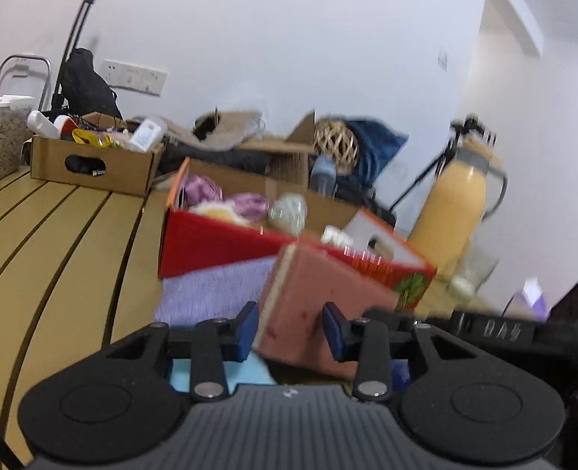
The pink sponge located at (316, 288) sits 15.5 centimeters from the camera.
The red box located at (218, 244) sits 22.5 centimeters from the camera.
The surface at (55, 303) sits 14.7 centimeters from the camera.
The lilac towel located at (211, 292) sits 18.7 centimeters from the camera.
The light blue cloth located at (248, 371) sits 14.0 centimeters from the camera.
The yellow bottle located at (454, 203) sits 50.0 centimeters from the camera.
